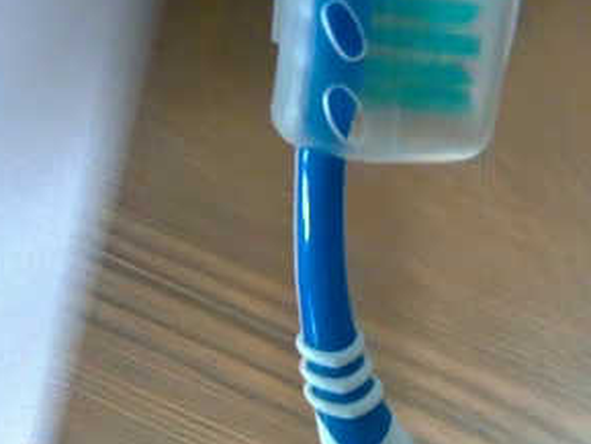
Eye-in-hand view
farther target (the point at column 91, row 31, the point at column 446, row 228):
The point at column 91, row 31.
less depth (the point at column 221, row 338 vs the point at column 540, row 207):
The point at column 540, row 207.
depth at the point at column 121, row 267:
8.1in.
